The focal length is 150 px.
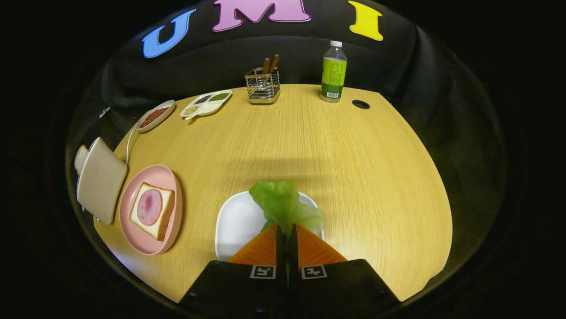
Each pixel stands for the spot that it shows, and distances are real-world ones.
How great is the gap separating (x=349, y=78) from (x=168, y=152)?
0.746 meters

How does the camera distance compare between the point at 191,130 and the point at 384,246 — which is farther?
the point at 191,130

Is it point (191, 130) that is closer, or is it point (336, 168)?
point (336, 168)

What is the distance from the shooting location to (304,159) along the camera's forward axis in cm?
26.2

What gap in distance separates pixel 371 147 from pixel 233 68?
59.2cm

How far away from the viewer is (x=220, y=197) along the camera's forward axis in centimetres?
22.5

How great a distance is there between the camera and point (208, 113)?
0.394 m

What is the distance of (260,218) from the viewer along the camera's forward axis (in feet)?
0.643

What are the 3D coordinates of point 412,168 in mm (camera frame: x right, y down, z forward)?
(270, 16, 226)

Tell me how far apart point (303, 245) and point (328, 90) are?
0.408 meters

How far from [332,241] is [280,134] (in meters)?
0.246

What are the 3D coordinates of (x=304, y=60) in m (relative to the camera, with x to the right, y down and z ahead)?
(0.076, -0.443, 0.461)

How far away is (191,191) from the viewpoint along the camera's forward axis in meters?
0.235

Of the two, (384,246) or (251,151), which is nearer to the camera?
(384,246)

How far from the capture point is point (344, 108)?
0.371 metres

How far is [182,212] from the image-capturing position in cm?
20.5

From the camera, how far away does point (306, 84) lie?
55.4 centimetres
